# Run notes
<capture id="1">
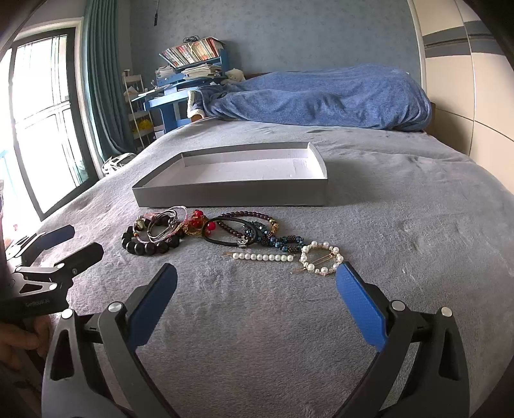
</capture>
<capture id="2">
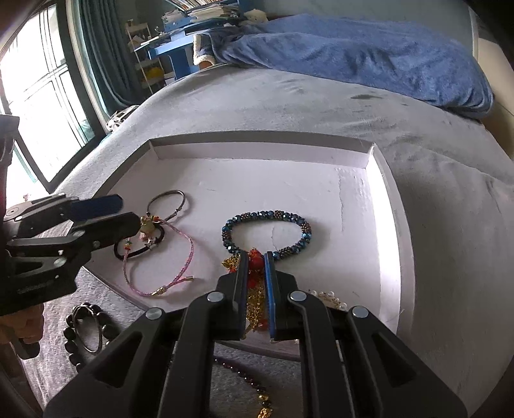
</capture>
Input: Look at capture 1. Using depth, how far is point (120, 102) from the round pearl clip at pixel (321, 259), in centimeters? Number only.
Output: 233
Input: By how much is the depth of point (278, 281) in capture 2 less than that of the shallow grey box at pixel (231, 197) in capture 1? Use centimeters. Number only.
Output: 16
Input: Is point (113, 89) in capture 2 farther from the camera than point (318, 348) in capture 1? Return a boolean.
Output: true
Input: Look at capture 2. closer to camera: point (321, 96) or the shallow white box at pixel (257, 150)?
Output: shallow white box at pixel (257, 150)
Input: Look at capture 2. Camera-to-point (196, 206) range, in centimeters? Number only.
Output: 19
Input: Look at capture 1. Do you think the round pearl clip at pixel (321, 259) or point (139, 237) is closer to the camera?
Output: round pearl clip at pixel (321, 259)
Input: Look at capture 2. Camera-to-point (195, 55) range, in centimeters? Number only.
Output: 70
